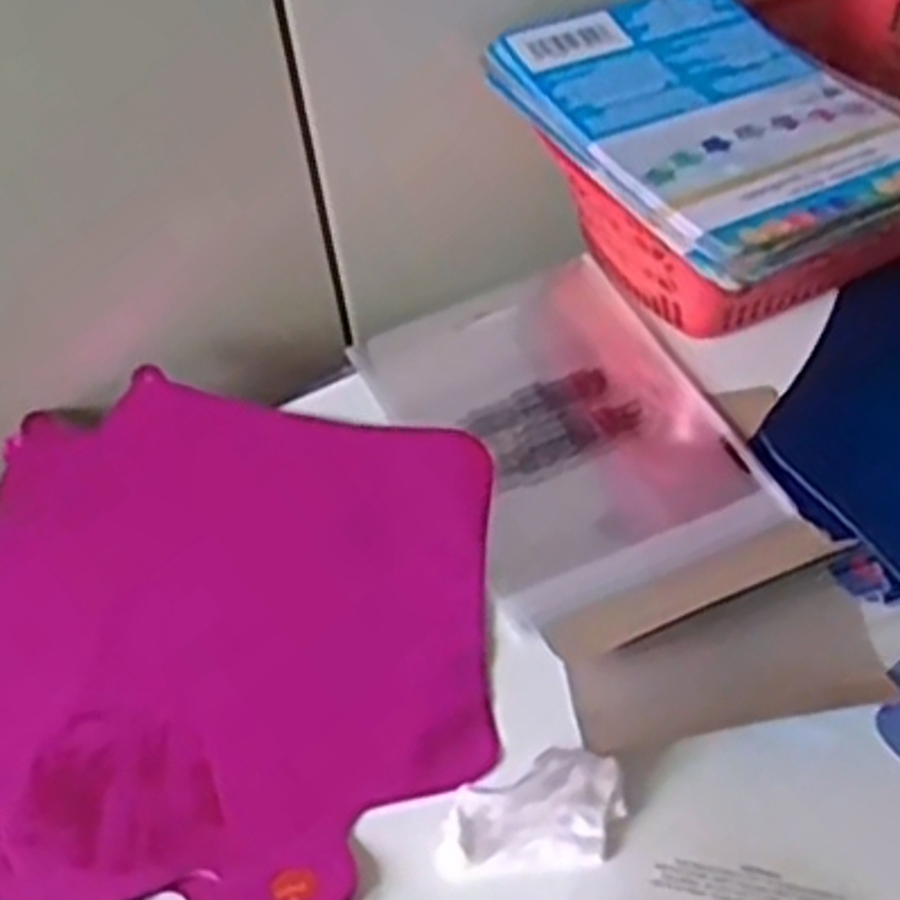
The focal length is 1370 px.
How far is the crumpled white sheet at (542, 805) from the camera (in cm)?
45.3
